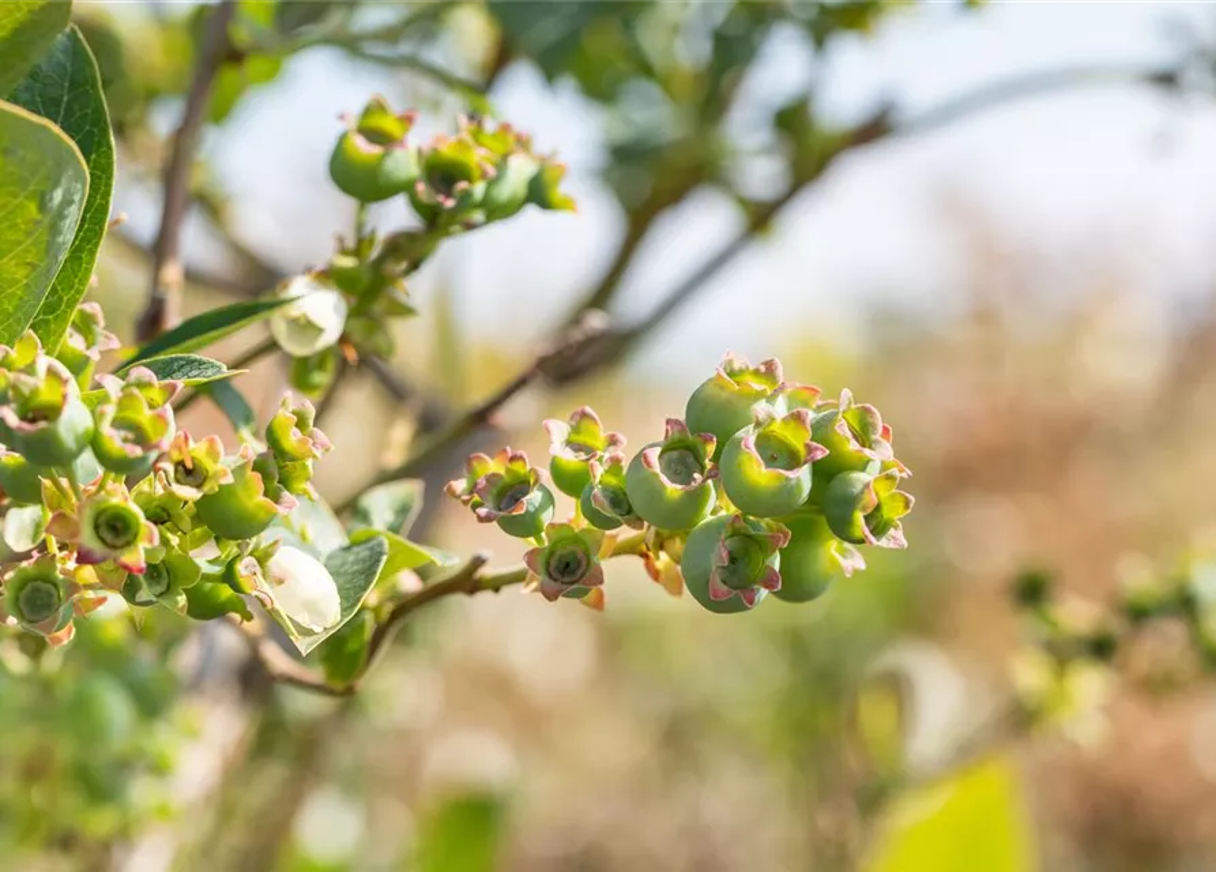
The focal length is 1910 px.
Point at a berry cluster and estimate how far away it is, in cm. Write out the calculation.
Pixel: (710, 493)
Edges: (456, 497), (906, 473)
Span in pixels = √((906 − 456)² + (497 − 473)²) = 451 px
Real span ≈ 4.7 cm
Depth = focal length × real span / span in pixels = 1910 × 4.7 / 451 = 19.9 cm
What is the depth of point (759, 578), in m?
0.20
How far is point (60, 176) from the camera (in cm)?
19.7
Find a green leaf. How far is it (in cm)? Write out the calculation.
Pixel: (96, 142)
Edges: (57, 346), (71, 27)
Span in pixels = √((71 − 57)² + (346 − 27)²) = 319 px
Real span ≈ 3.7 cm
Depth = focal length × real span / span in pixels = 1910 × 3.7 / 319 = 22.2 cm
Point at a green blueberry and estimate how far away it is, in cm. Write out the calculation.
Pixel: (673, 480)
Edges: (659, 527), (686, 427)
Span in pixels = √((686 − 659)² + (527 − 427)²) = 104 px
Real span ≈ 1.1 cm
Depth = focal length × real span / span in pixels = 1910 × 1.1 / 104 = 20.2 cm
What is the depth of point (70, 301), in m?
0.21
